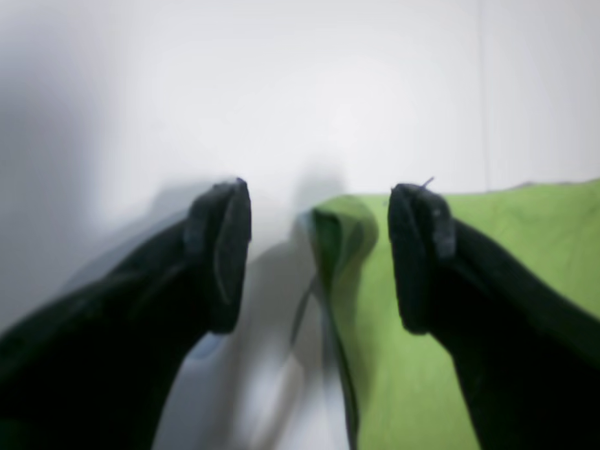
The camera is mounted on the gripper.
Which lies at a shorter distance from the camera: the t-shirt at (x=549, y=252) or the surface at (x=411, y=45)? the surface at (x=411, y=45)
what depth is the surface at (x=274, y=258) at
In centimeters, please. 13.4 cm
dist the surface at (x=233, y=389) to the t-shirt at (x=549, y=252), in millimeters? 184 mm
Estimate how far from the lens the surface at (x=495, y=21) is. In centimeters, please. 19.1 cm
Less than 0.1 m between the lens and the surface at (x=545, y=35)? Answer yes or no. no
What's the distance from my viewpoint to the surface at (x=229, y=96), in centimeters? 13.1 cm
